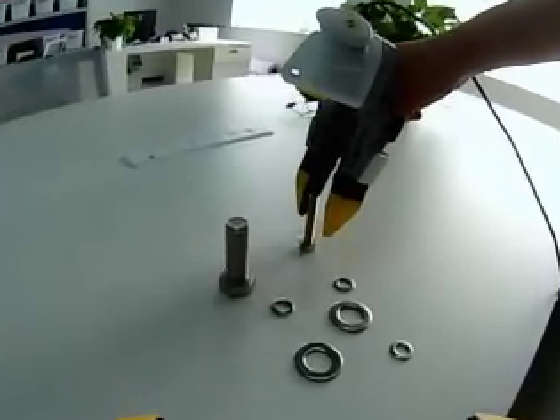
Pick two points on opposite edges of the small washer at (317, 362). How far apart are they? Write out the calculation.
Physical size ≈ 3.6 cm
Edges: (294, 362), (342, 362)
Size in the image = 342 - 294 = 48 px
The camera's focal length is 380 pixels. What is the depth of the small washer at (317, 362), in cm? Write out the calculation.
Distance = focal length * physical size / size in the image = 380 * 3.6 / 48 = 28.5 cm
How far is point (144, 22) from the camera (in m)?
3.656
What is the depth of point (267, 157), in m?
0.606
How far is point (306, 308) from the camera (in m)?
0.321
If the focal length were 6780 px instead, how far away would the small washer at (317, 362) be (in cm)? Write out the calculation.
Distance = focal length * physical size / size in the image = 6780 * 3.6 / 48 = 508.5 cm
